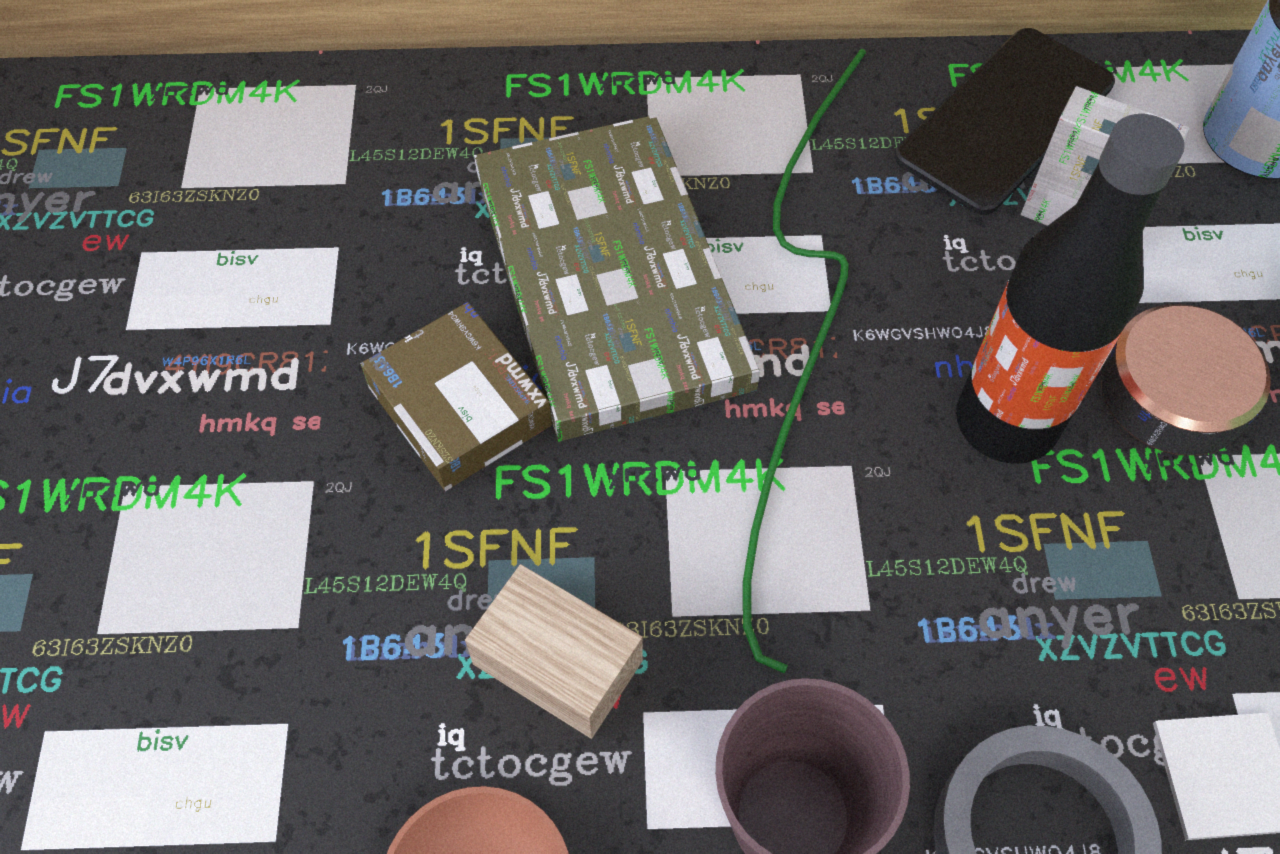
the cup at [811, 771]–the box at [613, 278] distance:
12.0 in.
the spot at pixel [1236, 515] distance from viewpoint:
27.6 in.
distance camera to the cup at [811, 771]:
24.7 in.
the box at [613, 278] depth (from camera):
29.7 in.
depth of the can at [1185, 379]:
27.7 in.
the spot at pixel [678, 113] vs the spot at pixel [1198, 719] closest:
The spot at pixel [1198, 719].
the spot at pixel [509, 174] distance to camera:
31.2 in.
